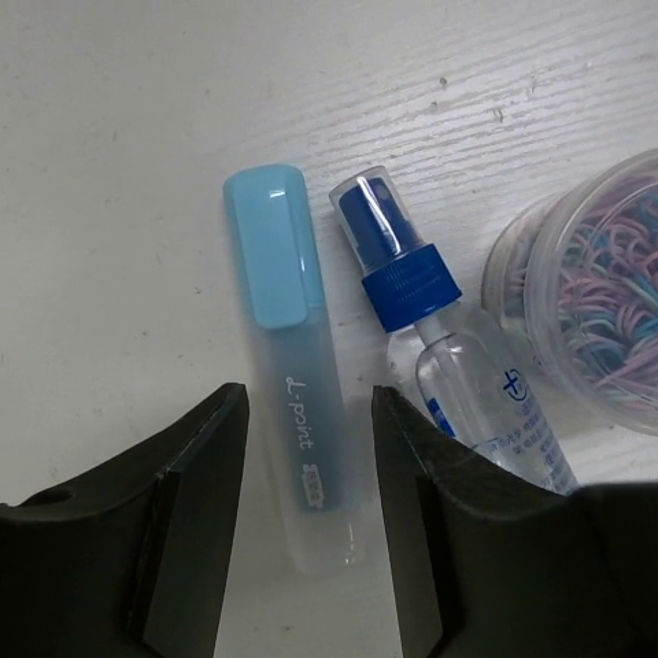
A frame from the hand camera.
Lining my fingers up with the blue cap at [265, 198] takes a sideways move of 11 mm to the left.
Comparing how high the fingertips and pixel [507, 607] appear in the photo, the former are higher.
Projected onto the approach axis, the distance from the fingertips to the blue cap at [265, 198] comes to 38 mm.
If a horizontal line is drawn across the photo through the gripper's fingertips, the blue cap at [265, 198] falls above it.
